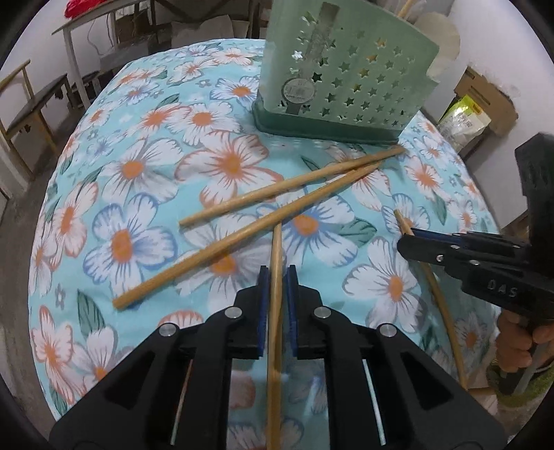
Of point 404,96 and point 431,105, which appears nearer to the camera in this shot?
point 404,96

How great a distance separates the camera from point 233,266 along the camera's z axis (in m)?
0.12

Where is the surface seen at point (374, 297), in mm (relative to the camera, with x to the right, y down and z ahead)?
(63, 50, 122)

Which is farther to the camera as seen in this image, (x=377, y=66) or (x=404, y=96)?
(x=404, y=96)

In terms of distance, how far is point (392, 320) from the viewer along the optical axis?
0.380ft

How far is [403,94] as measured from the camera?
152 mm

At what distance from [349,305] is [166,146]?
16.9 centimetres

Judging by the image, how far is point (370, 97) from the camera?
15.5 centimetres

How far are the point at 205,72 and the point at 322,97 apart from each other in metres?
0.16

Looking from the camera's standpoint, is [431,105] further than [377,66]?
Yes

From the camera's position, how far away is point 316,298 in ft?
0.29

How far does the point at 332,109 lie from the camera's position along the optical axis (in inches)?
6.54

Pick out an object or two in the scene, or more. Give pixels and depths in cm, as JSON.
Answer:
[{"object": "green basket", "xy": [346, 80], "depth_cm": 13.8}, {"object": "floral tabletop", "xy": [114, 180], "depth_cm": 11.7}]

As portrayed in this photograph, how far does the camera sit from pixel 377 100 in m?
0.16

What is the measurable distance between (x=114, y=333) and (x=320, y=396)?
12.4 centimetres

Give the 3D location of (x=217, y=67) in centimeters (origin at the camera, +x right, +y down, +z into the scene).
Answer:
(-7.9, -19.9, 21.6)

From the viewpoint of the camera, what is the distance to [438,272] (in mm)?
139

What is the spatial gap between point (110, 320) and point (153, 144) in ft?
0.42
